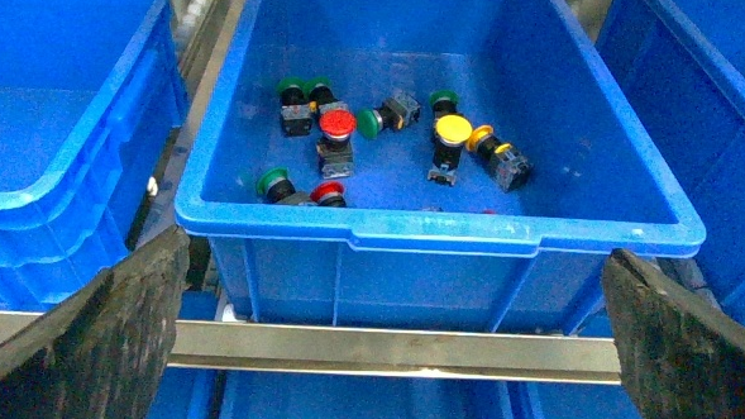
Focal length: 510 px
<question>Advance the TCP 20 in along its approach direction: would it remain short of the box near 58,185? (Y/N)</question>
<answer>N</answer>
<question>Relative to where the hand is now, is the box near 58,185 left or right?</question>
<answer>left</answer>
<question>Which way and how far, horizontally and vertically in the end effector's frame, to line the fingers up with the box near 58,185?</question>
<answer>left 8.4 in and down 5.4 in</answer>
